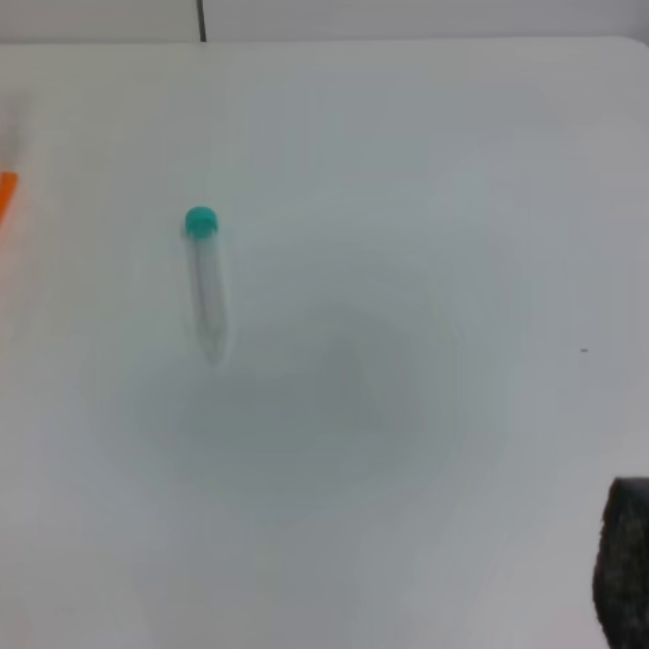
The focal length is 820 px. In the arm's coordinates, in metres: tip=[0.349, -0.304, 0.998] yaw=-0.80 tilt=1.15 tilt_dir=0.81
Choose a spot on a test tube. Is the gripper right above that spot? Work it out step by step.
Test tube: at (207, 291)
Spot straight below the gripper: below the image
Gap right in the image ≈ -0.038 m
Gap up in the image ≈ 0.300 m
Image right, in the arm's axes = (cos(yaw), sin(yaw)) = (cos(-0.80), sin(-0.80)) = (0.697, -0.717)
Image up, in the arm's axes = (-sin(yaw), cos(yaw)) = (0.717, 0.697)
Move = gap right × image right + gap up × image up = -0.038 × (0.697, -0.717) + 0.300 × (0.717, 0.697) = (0.189, 0.236) m
New position = tip + move = (0.349, -0.304) + (0.189, 0.236) = (0.538, -0.068) m
Length of the move = √(0.189² + 0.236²) = 0.302 m
Lined up (within 0.02 m)? 0.302 ≥ 0.02, so no
